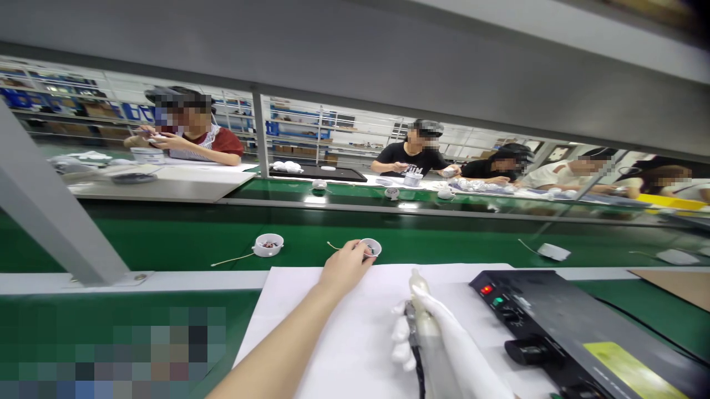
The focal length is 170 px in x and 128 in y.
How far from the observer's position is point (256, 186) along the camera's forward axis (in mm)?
845

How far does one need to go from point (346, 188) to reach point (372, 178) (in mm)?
251

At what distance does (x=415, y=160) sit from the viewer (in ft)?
4.07

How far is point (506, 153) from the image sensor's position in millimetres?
1283

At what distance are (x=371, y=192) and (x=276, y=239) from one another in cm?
55.7

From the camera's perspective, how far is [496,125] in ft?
2.66

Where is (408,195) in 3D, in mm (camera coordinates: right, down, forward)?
(334, -31, 1073)

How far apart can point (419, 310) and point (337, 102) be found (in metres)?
0.88

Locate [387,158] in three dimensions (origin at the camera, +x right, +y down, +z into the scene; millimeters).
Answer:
(240, -384, 1244)

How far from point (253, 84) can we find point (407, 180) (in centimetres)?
90.5

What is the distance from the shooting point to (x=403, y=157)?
124.3cm

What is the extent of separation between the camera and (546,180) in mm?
1707

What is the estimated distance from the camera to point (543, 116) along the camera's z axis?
771mm

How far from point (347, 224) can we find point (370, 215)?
0.18m

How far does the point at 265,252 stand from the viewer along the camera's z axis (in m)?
0.34

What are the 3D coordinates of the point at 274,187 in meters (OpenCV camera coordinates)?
(-0.429, -0.087, 0.938)

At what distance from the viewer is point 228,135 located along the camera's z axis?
41.30 inches
